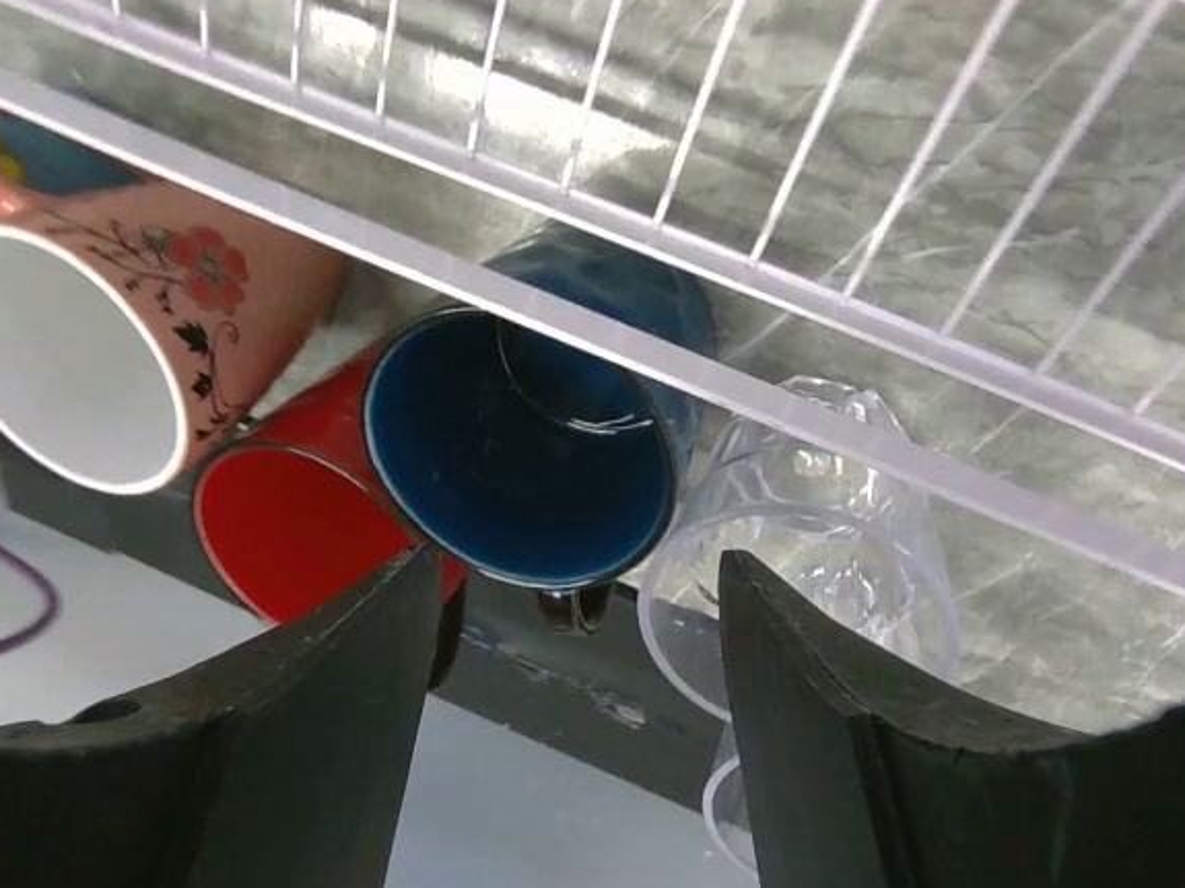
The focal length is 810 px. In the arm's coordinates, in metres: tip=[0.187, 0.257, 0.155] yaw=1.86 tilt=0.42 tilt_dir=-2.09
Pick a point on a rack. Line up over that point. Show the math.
Rack: pixel (95, 9)
Going straight down, the gripper lands at: (659, 410)
Offset right in the image ≈ -0.170 m
Offset up in the image ≈ 0.083 m
Image right, in the arm's axes = (cos(yaw), sin(yaw)) = (cos(1.86), sin(1.86)) = (-0.285, 0.958)
Image up, in the arm's axes = (-sin(yaw), cos(yaw)) = (-0.958, -0.285)
Move = offset right × image right + offset up × image up = -0.170 × (-0.285, 0.958) + 0.083 × (-0.958, -0.285) = (-0.031, -0.187) m
New position = tip + move = (0.187, 0.257) + (-0.031, -0.187) = (0.156, 0.070) m
Length of the move = √((-0.031)² + (-0.187)²) = 0.190 m
Lined up before moving (within 0.02 m)? 0.190 ≥ 0.02, so no
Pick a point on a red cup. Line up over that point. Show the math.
Red cup: pixel (295, 518)
Going straight down, the gripper lands at: (659, 410)
Offset right in the image ≈ -0.145 m
Offset up in the image ≈ -0.084 m
Image right, in the arm's axes = (cos(yaw), sin(yaw)) = (cos(1.86), sin(1.86)) = (-0.285, 0.958)
Image up, in the arm's axes = (-sin(yaw), cos(yaw)) = (-0.958, -0.285)
Move = offset right × image right + offset up × image up = -0.145 × (-0.285, 0.958) + (-0.084) × (-0.958, -0.285) = (0.122, -0.115) m
New position = tip + move = (0.187, 0.257) + (0.122, -0.115) = (0.309, 0.142) m
Length of the move = √(0.122² + (-0.115)²) = 0.168 m
Lined up before moving (within 0.02 m)? 0.168 ≥ 0.02, so no
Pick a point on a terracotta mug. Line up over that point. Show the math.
Terracotta mug: pixel (89, 380)
Going straight down, the gripper lands at: (659, 410)
Offset right in the image ≈ -0.177 m
Offset up in the image ≈ -0.014 m (measured in the arm's xy plane; from this camera angle, the point appears above the landing spot)
Image right, in the arm's axes = (cos(yaw), sin(yaw)) = (cos(1.86), sin(1.86)) = (-0.285, 0.958)
Image up, in the arm's axes = (-sin(yaw), cos(yaw)) = (-0.958, -0.285)
Move = offset right × image right + offset up × image up = -0.177 × (-0.285, 0.958) + (-0.014) × (-0.958, -0.285) = (0.064, -0.166) m
New position = tip + move = (0.187, 0.257) + (0.064, -0.166) = (0.251, 0.091) m
Length of the move = √(0.064² + (-0.166)²) = 0.178 m
Lined up before moving (within 0.02 m)? 0.178 ≥ 0.02, so no
